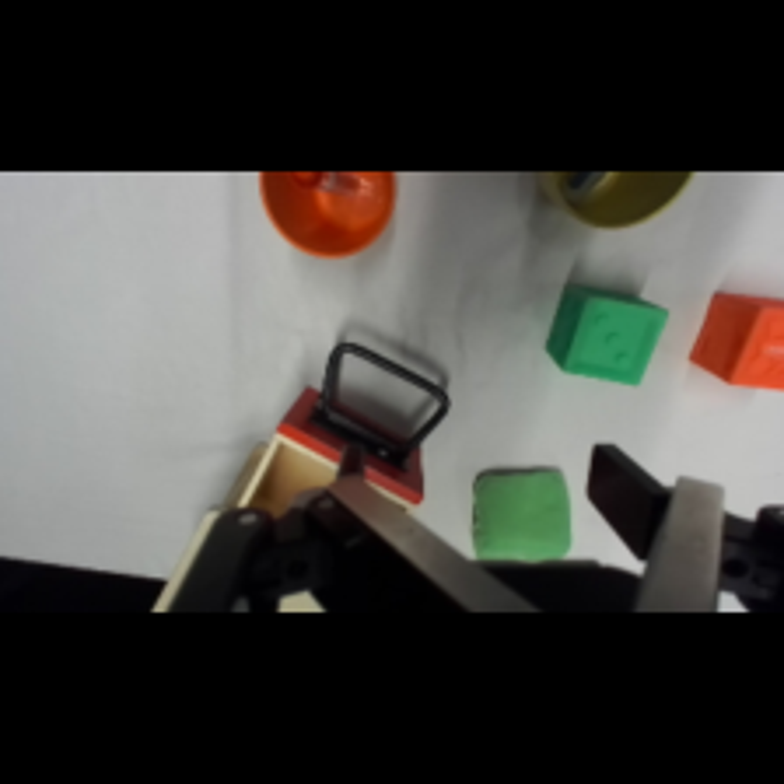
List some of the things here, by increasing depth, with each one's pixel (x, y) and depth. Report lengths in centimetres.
- olive yellow bowl: [617, 197], 27.8 cm
- orange block: [740, 341], 28.6 cm
- green block: [596, 334], 29.1 cm
- orange bowl: [327, 225], 31.8 cm
- green sponge: [519, 516], 37.3 cm

